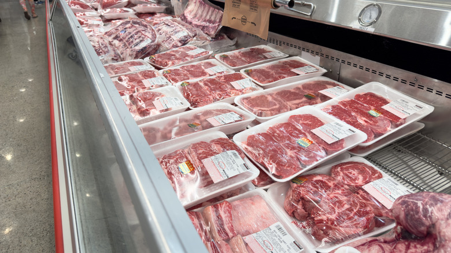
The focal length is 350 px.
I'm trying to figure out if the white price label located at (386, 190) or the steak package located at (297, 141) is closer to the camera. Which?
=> white price label
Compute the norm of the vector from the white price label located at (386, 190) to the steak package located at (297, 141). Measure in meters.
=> 0.247
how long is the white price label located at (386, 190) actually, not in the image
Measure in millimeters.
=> 113
